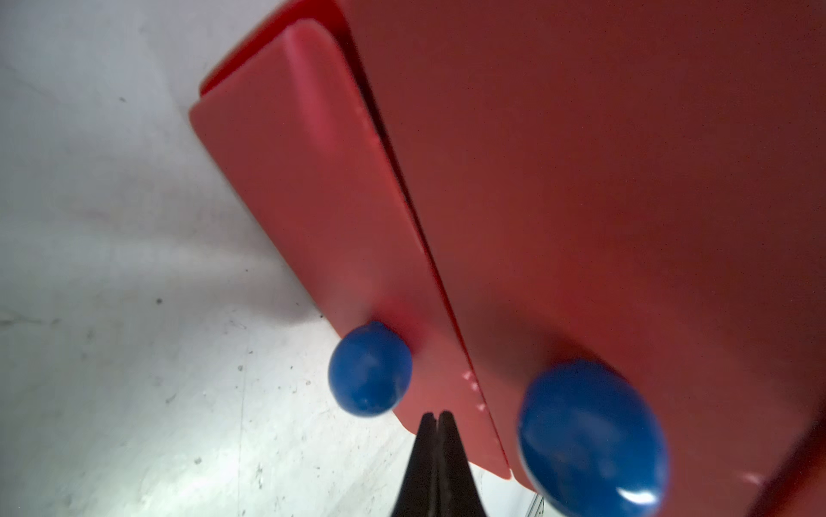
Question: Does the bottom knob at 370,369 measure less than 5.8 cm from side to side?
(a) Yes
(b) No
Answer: (a)

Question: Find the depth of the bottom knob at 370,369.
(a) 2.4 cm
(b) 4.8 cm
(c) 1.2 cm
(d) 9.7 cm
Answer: (d)

